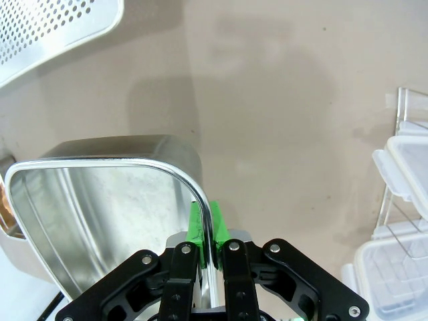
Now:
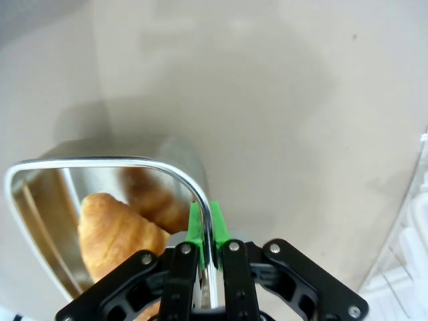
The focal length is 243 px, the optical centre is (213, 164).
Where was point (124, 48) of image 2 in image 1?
[188, 42]
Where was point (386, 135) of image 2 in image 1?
[361, 94]
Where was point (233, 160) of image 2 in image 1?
[255, 110]
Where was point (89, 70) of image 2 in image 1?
[166, 55]
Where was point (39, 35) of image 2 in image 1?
[132, 33]
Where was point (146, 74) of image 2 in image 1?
[202, 57]
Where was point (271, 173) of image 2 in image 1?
[280, 119]
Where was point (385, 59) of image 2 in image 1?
[350, 41]
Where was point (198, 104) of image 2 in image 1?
[232, 74]
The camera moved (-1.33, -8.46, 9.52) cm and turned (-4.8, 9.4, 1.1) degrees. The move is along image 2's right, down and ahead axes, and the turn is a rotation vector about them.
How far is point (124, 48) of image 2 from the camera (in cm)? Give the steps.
Match in image 1: (188, 42)
Lens distortion: too large to triangulate
Estimated depth ≈ 14.1 cm
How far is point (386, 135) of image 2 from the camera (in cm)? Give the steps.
Match in image 1: (361, 94)
Lens distortion: too large to triangulate
Estimated depth ≈ 16.8 cm
